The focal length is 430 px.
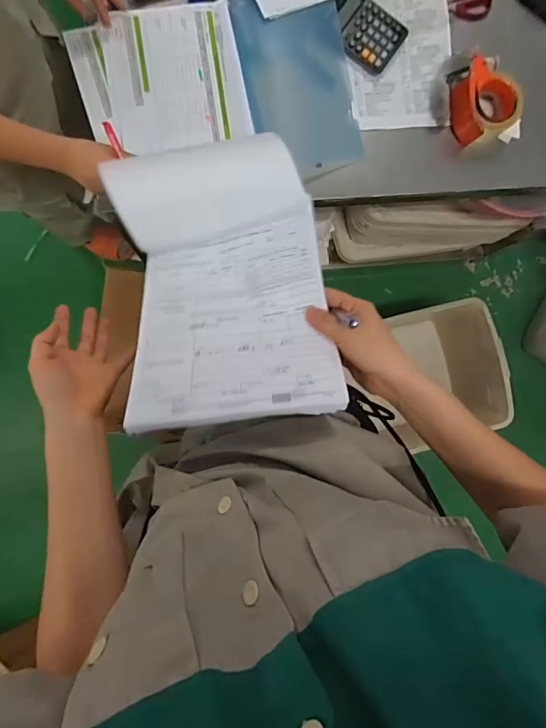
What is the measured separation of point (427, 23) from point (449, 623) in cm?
103.5

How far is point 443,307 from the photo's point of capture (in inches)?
55.41

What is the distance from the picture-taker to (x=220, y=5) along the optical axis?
0.80 metres

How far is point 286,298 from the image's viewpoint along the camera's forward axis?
48.6cm

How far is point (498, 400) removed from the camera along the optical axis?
1.35 m

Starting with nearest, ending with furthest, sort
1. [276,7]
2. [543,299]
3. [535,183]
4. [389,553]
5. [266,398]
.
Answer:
1. [389,553]
2. [266,398]
3. [276,7]
4. [535,183]
5. [543,299]

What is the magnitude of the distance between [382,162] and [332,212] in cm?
37.6

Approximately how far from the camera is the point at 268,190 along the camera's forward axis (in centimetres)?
53.4

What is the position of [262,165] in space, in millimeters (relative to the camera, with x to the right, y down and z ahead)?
(-12, -242, 525)

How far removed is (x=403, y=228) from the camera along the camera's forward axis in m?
1.17

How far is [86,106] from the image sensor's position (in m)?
0.77

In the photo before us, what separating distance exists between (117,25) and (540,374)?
1770 millimetres

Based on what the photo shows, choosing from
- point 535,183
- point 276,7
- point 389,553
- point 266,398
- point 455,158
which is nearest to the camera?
point 389,553

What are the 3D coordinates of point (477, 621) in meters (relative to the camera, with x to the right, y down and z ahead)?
(0.102, 0.128, 0.214)

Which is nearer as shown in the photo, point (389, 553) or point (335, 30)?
point (389, 553)

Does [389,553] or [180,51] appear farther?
[180,51]

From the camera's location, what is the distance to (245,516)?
13.63 inches

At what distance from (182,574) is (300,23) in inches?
36.78

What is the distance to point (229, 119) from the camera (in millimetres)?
784

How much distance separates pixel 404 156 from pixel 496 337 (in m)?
0.68

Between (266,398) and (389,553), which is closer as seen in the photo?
(389,553)

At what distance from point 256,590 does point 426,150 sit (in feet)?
2.89

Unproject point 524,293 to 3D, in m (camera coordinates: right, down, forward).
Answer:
(0.952, -0.266, 1.633)
